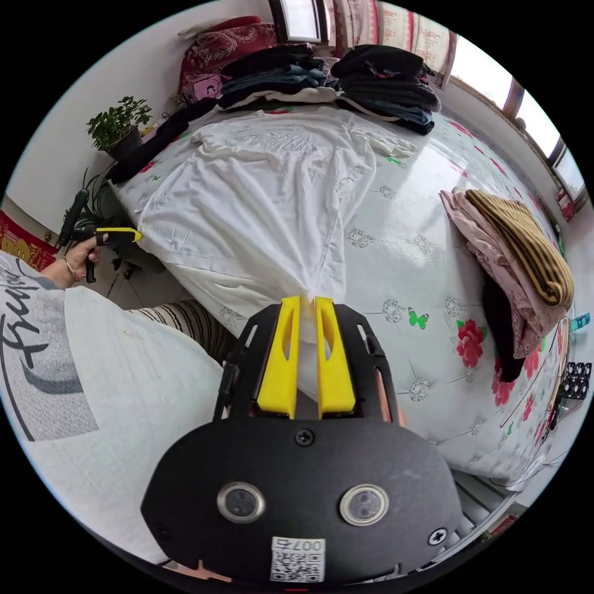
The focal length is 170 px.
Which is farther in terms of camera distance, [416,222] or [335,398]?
[416,222]

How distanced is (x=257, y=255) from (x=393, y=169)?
1.184 feet

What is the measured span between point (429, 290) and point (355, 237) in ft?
0.463

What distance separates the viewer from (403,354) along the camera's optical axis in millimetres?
202

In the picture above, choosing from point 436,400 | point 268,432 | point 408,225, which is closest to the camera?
point 268,432

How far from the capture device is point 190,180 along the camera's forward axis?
0.304 metres

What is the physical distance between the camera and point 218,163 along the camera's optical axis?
307 millimetres

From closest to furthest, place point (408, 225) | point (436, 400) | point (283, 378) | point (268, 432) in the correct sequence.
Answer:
point (268, 432) < point (283, 378) < point (436, 400) < point (408, 225)

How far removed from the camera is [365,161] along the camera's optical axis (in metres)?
0.288

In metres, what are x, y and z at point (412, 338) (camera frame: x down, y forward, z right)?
(0.048, 0.207, 0.158)

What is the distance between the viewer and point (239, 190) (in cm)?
27.4

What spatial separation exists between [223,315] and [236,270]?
69mm

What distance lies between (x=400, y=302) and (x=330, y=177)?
257 mm

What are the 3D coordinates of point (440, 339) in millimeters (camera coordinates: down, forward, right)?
(53, 204, 212)

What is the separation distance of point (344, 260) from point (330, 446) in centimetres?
22.8

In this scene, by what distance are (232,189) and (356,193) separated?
9.18 inches

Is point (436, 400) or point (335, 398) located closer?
point (335, 398)

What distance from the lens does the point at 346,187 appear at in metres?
0.269

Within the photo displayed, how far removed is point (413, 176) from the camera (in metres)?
0.278

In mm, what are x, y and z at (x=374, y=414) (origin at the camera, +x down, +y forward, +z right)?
(41, 53, 28)

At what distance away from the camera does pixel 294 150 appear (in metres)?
0.309

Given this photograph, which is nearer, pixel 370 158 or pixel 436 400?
pixel 436 400

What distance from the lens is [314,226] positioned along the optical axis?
243mm
